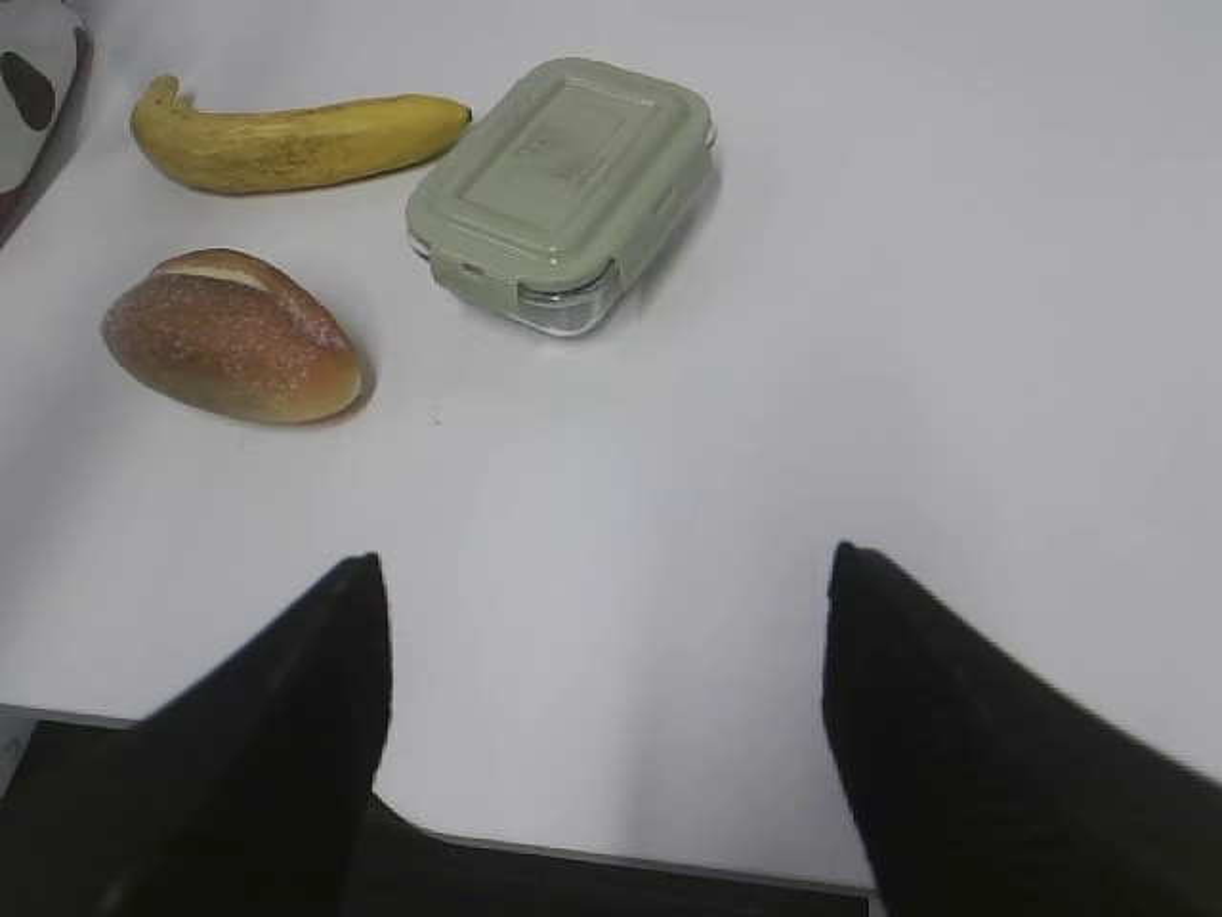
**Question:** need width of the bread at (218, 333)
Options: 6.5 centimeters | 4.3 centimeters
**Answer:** 6.5 centimeters

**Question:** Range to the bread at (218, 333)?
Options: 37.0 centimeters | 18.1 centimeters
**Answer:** 37.0 centimeters

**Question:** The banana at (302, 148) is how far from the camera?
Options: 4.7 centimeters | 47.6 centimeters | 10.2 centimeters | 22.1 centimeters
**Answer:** 47.6 centimeters

